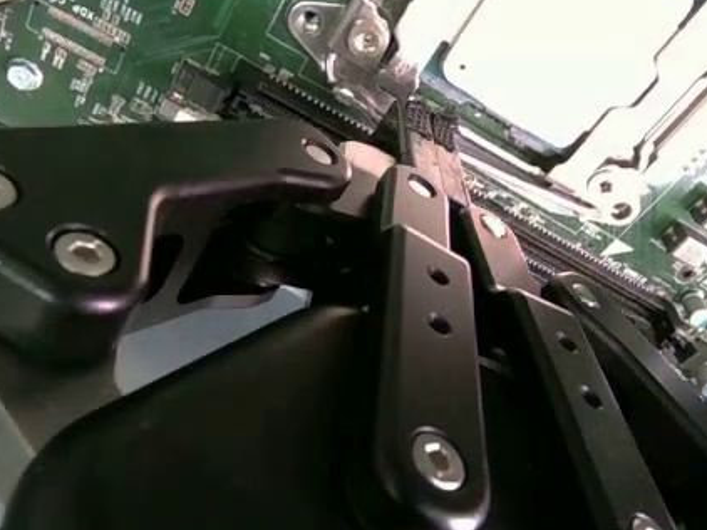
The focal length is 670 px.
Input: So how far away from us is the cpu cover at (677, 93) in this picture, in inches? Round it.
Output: ~6 inches
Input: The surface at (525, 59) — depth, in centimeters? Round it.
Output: ~14 centimeters
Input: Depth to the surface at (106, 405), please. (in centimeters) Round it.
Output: ~7 centimeters
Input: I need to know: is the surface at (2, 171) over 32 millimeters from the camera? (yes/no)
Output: Yes
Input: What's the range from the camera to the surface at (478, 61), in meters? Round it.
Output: ~0.14 meters
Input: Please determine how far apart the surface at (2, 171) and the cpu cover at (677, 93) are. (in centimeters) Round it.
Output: ~14 centimeters
